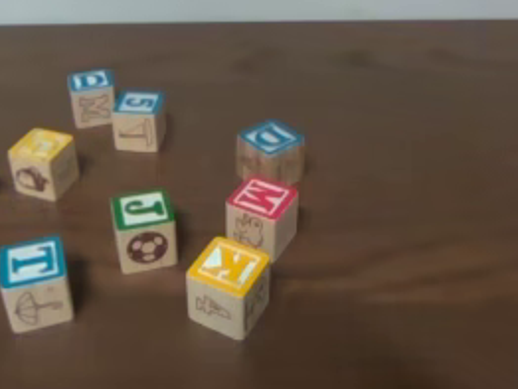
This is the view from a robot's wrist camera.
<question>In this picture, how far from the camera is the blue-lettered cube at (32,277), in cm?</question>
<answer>29.7cm</answer>
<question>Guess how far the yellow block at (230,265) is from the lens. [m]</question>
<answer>0.298m</answer>
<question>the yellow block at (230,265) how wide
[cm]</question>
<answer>2.9cm</answer>
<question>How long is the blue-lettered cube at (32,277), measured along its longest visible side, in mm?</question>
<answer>40mm</answer>
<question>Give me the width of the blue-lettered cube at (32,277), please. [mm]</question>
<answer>28mm</answer>
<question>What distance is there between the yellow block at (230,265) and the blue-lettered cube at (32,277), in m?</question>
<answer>0.092m</answer>
